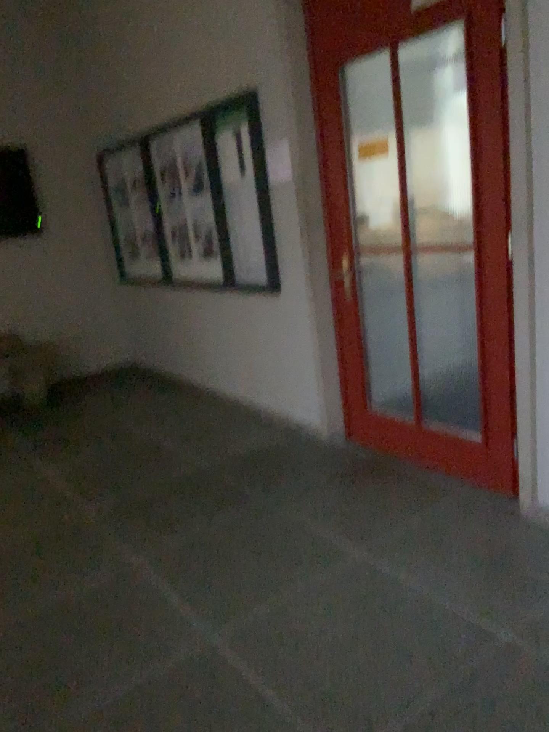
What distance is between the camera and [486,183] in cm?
241

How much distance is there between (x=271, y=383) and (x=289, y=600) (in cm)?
189

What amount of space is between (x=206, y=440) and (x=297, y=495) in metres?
1.08

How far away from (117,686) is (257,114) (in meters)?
2.84

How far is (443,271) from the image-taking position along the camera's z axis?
276cm

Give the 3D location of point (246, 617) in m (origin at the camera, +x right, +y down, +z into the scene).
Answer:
(-0.10, 0.92, 2.18)

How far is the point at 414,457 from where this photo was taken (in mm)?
3113

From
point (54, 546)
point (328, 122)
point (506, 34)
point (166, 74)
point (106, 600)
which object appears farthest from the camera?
point (166, 74)

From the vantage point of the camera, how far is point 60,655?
2125 mm

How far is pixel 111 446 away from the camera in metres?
4.07

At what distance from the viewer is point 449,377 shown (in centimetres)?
284

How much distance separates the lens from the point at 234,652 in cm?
201

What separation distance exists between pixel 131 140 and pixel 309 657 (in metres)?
4.10

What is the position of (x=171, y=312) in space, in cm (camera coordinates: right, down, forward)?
(-82, -37, 496)

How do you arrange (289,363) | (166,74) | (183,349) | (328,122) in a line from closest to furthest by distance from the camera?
(328,122)
(289,363)
(166,74)
(183,349)

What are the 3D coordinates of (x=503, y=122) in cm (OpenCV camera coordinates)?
(86, -88, 231)

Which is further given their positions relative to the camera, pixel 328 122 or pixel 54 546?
pixel 328 122

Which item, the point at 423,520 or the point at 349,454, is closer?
the point at 423,520

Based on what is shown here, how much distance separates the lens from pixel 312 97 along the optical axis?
121 inches

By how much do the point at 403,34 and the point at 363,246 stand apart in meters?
1.01

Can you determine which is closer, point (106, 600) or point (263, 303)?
point (106, 600)

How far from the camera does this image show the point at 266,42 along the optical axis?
322 centimetres

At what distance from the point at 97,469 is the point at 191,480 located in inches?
27.3
